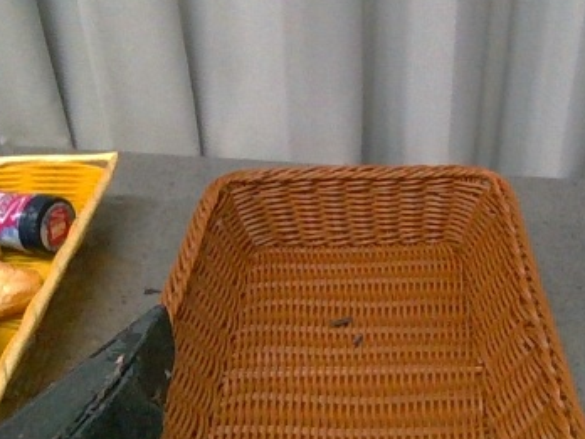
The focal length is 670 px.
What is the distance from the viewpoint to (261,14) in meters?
0.609

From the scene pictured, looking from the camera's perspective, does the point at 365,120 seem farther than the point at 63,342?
Yes

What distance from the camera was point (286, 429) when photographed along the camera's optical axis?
412 mm

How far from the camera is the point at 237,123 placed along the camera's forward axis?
694 mm

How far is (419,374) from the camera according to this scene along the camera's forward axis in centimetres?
43.8

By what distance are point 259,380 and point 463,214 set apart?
216mm

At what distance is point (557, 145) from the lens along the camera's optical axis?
0.646 meters

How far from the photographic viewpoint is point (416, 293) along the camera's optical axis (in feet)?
1.648

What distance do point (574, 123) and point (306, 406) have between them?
15.65 inches

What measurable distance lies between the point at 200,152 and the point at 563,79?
0.380m

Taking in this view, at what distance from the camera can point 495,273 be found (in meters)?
0.466

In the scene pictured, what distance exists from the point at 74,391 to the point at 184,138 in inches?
25.35

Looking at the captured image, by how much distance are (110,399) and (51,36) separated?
2.212ft

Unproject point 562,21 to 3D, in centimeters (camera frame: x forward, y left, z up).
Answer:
(58.1, -24.9, 18.3)

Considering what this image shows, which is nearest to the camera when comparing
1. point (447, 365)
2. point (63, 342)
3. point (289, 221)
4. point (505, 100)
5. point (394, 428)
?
point (394, 428)

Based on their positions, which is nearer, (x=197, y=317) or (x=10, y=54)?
(x=197, y=317)

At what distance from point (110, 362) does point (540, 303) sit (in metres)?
0.364

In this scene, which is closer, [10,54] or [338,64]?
[338,64]

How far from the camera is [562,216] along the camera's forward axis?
23.59 inches

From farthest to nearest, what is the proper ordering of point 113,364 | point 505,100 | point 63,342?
point 505,100
point 63,342
point 113,364

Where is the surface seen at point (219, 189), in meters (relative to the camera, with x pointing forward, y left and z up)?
(0.538, 0.056, 0.024)

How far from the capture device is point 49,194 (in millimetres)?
614

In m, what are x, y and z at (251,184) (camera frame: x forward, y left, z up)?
(0.550, 0.032, 0.029)
